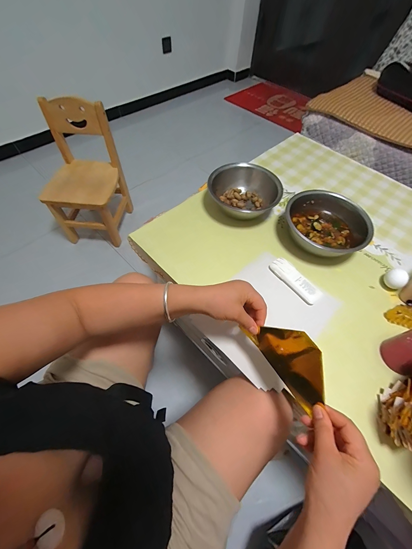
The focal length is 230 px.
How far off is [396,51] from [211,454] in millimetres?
2169

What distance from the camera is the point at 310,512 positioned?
9.95 inches

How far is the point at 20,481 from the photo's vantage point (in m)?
0.189

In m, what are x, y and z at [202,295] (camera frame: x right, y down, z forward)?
(-0.005, 0.032, 0.364)

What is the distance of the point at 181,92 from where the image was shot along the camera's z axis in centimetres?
203.6

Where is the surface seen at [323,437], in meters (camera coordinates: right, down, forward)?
(0.144, 0.200, 0.287)

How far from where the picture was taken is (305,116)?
1.250 meters

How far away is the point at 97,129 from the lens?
0.967 metres

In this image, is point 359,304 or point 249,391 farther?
point 359,304

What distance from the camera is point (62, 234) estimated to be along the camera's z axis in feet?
3.871

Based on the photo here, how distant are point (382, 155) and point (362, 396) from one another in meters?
1.148

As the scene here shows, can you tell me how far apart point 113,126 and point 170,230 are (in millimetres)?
1656

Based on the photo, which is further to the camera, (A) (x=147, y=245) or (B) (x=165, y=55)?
(B) (x=165, y=55)

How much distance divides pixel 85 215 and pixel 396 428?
4.448 ft

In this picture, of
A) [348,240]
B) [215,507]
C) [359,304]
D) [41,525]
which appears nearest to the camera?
[41,525]

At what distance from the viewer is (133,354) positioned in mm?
489

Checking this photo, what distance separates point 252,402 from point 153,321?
226mm

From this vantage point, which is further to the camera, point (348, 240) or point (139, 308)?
point (348, 240)

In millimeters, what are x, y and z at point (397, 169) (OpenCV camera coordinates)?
(867, -473, 1056)

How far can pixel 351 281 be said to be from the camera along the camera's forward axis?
0.557 metres

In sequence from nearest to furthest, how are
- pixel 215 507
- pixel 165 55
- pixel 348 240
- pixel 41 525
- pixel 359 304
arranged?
pixel 41 525
pixel 215 507
pixel 359 304
pixel 348 240
pixel 165 55

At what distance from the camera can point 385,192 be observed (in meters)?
0.721

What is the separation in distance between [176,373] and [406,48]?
2.122m
